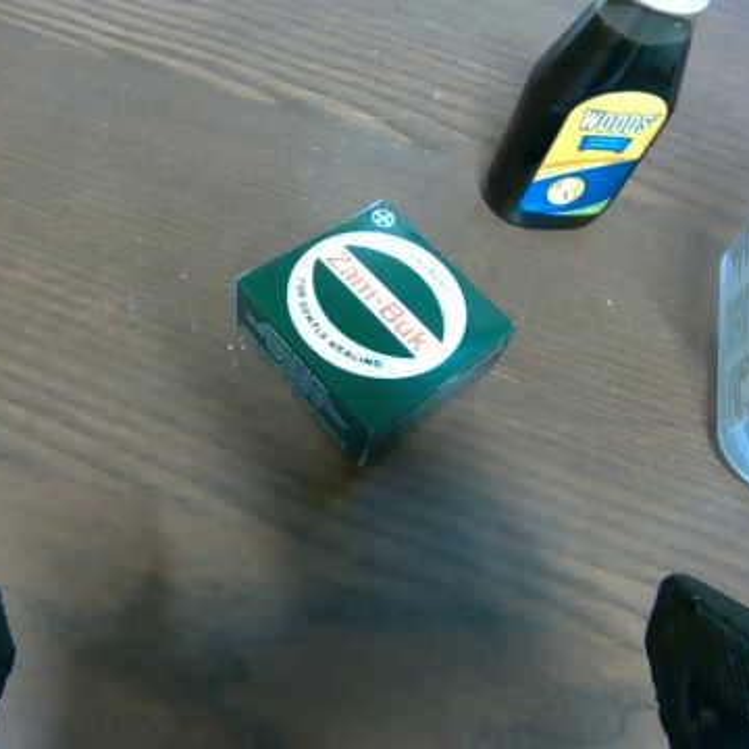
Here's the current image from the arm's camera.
what in-plane offset gets the end effector aligned with the bottle at (596, 102) in the wrist cam view
Round it.
Answer:
Right 9 centimetres, up 6 centimetres
Align with the green Zam-Buk box at (379, 331): left or right?
Answer:
Right
From the fingertips, how far forward (along the gripper axis) is the bottle at (596, 102)? Round it.
Answer:
17 centimetres
